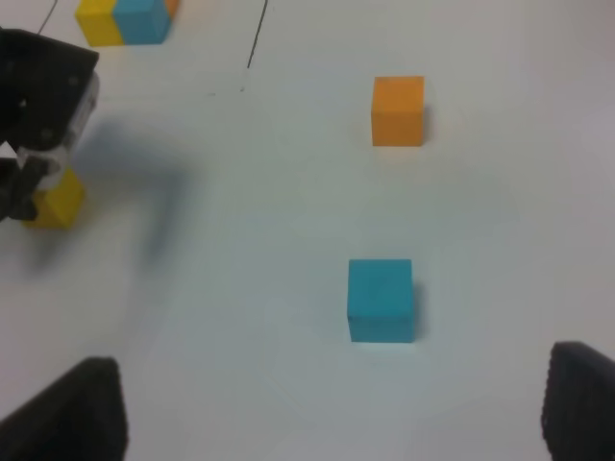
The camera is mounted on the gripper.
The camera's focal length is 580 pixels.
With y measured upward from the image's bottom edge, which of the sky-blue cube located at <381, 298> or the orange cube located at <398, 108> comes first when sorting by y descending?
The orange cube.
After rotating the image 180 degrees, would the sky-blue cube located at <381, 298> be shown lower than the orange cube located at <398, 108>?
No.
